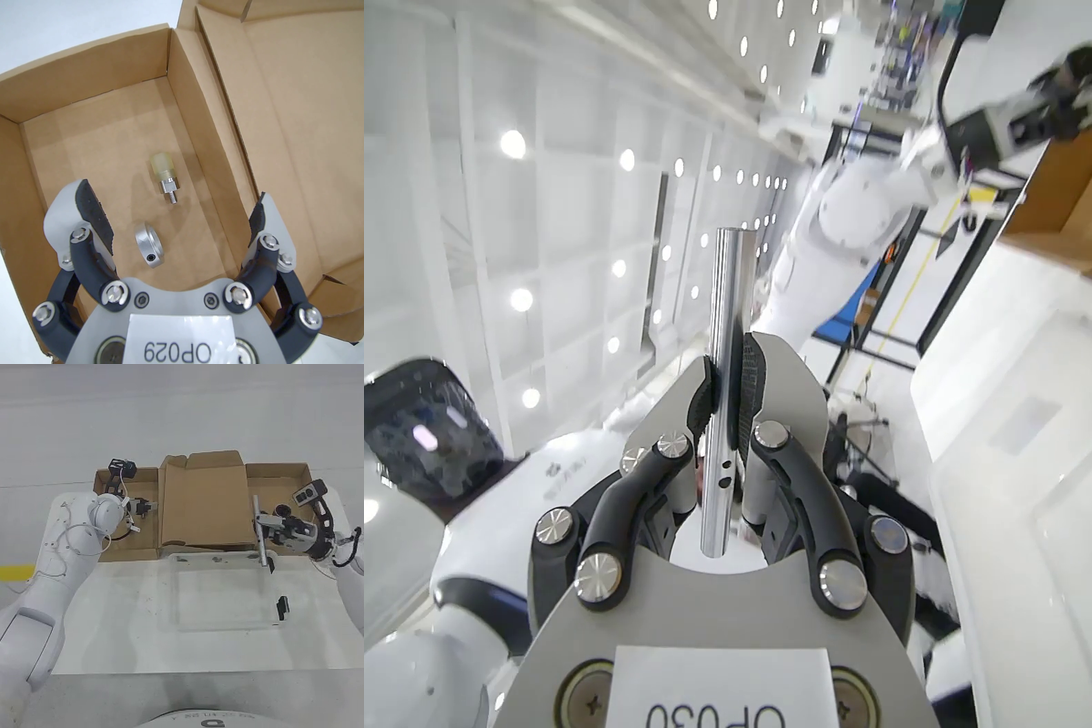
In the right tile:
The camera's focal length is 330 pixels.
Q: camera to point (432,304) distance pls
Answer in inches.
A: Point (432,304) sits about 88.4 inches away.
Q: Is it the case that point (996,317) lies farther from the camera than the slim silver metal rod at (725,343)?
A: Yes
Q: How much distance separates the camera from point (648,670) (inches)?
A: Depth: 1.9 inches.
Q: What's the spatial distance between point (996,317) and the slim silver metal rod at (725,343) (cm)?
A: 54.5 centimeters or so.
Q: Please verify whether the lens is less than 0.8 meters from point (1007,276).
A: Yes
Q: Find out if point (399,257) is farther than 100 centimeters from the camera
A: Yes
